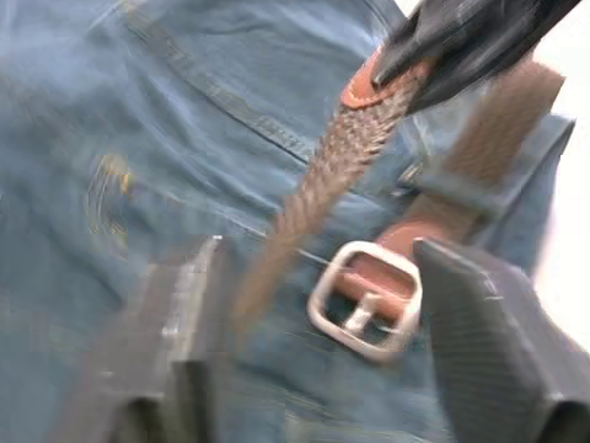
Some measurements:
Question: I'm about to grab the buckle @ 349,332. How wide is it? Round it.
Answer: ~5 centimeters

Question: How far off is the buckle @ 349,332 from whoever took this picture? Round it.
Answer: ~19 centimeters

